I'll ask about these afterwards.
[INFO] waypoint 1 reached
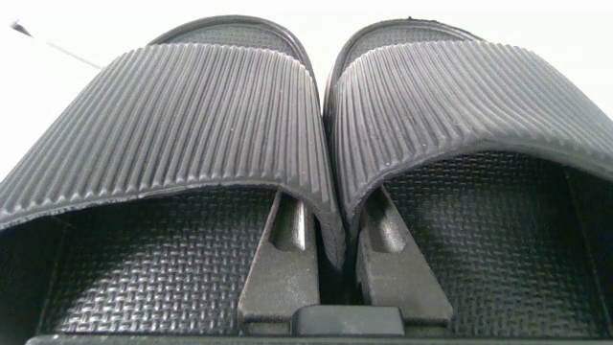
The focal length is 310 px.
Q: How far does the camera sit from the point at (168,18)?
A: 0.395 m
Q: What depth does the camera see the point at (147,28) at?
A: 0.385 m
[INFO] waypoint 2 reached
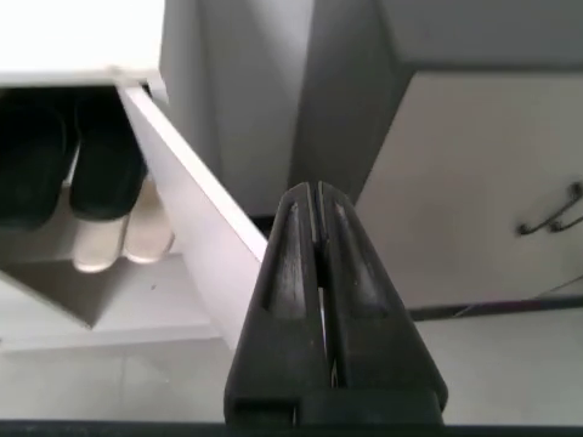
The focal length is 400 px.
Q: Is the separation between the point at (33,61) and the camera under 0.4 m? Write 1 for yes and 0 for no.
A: 1
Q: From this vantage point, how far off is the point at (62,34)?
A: 0.319 m
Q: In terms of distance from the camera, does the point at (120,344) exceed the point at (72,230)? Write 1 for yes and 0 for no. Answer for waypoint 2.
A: 1
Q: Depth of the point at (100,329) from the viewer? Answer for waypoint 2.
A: 0.842 m
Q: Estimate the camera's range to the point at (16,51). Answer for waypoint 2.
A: 0.308 m
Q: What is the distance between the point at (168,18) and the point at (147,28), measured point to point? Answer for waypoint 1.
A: 0.029 m
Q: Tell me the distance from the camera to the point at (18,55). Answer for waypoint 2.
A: 0.305 m
